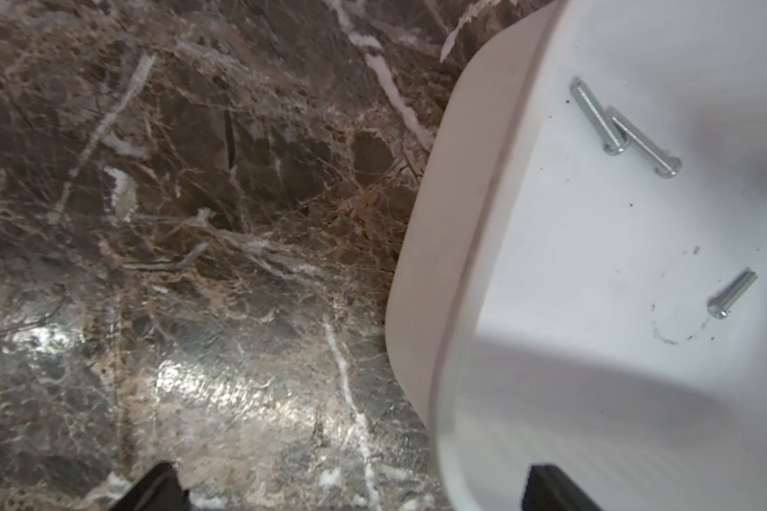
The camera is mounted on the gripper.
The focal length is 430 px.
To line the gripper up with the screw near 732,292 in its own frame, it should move 196 millimeters to the right and 35 millimeters down.
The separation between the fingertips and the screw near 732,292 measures 237 millimeters.
